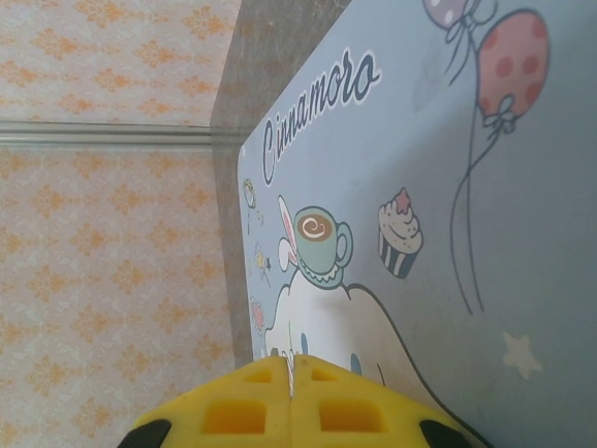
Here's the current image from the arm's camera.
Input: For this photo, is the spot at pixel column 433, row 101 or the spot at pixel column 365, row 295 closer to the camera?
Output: The spot at pixel column 433, row 101.
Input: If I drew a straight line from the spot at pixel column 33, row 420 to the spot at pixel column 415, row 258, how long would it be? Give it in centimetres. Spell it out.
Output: Seventy-two centimetres.
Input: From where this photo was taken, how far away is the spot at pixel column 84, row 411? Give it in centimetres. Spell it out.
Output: Sixty-one centimetres.
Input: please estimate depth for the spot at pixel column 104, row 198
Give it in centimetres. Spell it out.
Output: Seventy-one centimetres.
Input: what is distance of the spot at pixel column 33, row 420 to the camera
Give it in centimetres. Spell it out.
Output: Fifty-nine centimetres.
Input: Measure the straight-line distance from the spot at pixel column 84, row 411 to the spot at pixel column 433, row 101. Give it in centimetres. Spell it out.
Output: Seventy-two centimetres.
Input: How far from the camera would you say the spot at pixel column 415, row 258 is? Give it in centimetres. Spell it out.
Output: Eight centimetres.
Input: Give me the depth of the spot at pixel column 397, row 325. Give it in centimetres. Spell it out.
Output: Nine centimetres.
